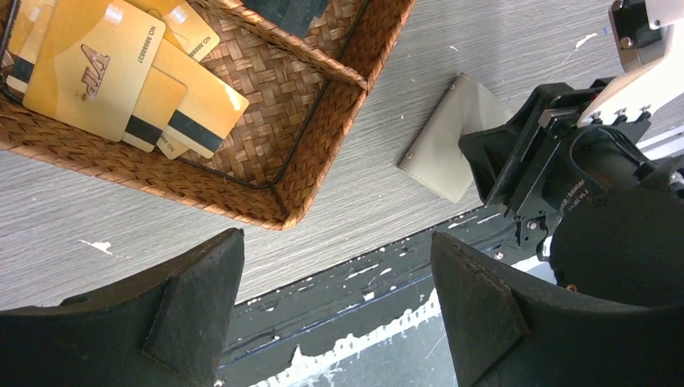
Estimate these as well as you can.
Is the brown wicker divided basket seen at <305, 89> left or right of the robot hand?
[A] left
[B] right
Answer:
[A]
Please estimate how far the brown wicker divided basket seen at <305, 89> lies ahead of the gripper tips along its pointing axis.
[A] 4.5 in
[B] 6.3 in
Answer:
[B]
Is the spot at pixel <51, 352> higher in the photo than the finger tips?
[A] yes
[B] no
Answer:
[B]
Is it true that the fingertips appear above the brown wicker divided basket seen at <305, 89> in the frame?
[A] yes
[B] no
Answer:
[B]
